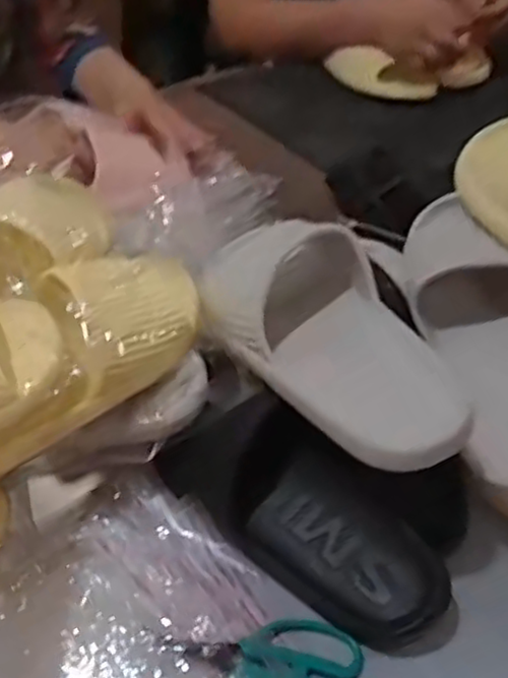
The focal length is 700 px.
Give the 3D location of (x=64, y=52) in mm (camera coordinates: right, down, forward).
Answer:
(-293, -419, 1143)

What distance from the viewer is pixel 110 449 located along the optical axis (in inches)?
20.54

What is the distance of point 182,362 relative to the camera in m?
0.559

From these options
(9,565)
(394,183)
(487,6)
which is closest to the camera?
(9,565)

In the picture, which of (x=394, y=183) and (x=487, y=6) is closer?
(x=394, y=183)

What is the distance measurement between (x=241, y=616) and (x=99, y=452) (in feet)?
0.538

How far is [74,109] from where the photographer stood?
3.086ft

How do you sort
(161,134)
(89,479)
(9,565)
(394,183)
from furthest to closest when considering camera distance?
1. (161,134)
2. (394,183)
3. (89,479)
4. (9,565)

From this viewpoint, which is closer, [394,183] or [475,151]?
[475,151]

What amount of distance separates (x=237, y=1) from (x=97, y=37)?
275mm

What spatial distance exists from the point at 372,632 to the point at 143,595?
16.3 cm

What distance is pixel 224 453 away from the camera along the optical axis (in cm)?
52.9

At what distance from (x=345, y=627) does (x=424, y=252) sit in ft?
1.080

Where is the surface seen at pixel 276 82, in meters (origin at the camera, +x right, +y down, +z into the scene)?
(0.022, -0.382, 1.238)

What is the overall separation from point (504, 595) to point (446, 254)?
0.280 m

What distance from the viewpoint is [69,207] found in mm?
612

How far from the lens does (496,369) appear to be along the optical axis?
1.760 ft

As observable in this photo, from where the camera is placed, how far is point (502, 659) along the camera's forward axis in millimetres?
497

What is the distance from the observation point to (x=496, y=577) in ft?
1.754

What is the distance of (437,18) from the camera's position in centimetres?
115.2

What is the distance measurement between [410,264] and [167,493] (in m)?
0.292

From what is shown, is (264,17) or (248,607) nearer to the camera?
(248,607)

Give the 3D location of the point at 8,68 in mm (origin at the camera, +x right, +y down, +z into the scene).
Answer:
(-391, -413, 1169)
